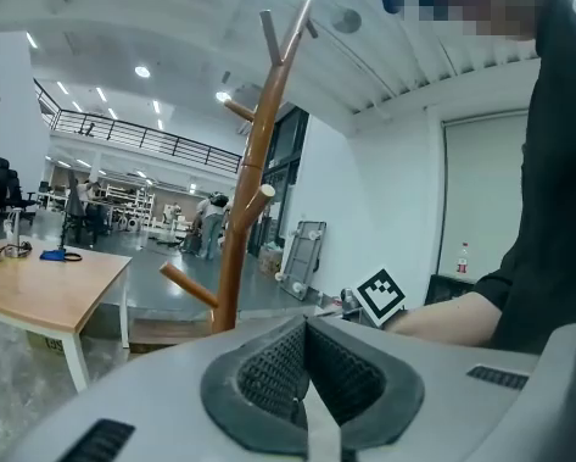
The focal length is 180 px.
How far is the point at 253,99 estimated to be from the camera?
4.603m

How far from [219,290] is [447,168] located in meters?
2.111

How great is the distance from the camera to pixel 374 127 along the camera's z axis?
199.6 centimetres

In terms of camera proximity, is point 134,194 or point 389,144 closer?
point 389,144

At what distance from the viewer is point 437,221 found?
134.4cm

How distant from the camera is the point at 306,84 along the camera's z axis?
5.769ft

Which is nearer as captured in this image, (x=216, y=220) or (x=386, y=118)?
(x=386, y=118)

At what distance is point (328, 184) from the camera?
255.9cm

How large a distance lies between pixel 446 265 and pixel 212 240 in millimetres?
3676

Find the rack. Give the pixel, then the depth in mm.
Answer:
(241, 187), 249 mm

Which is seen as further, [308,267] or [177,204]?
[177,204]

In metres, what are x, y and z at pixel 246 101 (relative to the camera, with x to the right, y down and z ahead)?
(-1.255, -3.742, 4.668)

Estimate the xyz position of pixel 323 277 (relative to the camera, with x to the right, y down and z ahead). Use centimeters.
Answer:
(46.3, 61.7, 236.7)

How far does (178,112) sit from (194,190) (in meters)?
2.451

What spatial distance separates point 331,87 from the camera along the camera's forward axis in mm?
1800

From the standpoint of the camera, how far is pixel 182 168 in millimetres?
5129

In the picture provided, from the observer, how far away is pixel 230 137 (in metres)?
5.536

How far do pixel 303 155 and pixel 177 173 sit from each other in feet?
13.879
